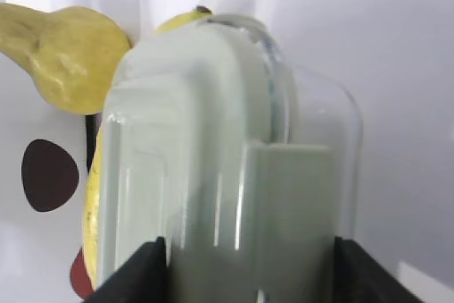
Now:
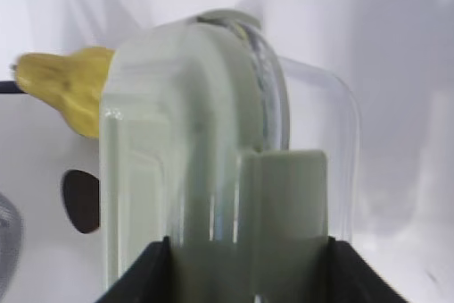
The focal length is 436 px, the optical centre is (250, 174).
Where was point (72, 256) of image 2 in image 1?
[22, 236]
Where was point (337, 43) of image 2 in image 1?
[329, 48]
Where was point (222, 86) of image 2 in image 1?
moved
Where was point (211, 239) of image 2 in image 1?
moved
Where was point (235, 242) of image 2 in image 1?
moved
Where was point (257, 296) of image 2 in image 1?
moved
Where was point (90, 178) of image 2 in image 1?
[58, 150]
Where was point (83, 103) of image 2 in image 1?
[51, 69]
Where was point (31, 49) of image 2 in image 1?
[49, 3]
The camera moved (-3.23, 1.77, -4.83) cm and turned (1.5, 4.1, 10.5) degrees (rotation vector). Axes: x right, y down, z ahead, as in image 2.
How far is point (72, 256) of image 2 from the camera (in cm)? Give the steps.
Same point in image 1: (22, 236)
Lens distortion: small
With the camera's turn undone = (22, 236) rotated by (-1.5, -4.1, -10.5) degrees = (-3, 296)
Disparity in x = -3 − 72 = -75 px
Pixels from centre = -3 − 250 = -253 px
Depth = (focal length × move right − pixels from centre × move ahead) / disparity = (436 × (-3.23) − (-253) × (-4.83)) / (-75) = (-1408.28 − 1221.99) / (-75) = -2630.27 / (-75) = 35.1 cm
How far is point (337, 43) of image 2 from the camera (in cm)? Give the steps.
Same point in image 1: (329, 48)
Lens distortion: small
With the camera's turn undone = (329, 48) rotated by (-1.5, -4.1, -10.5) degrees = (274, 52)
Disparity in x = 274 − 337 = -63 px
Pixels from centre = 274 − 250 = 24 px
Depth = (focal length × move right − pixels from centre × move ahead) / disparity = (436 × (-3.23) − 24 × (-4.83)) / (-63) = (-1408.28 − (-115.92)) / (-63) = -1292.36 / (-63) = 20.5 cm
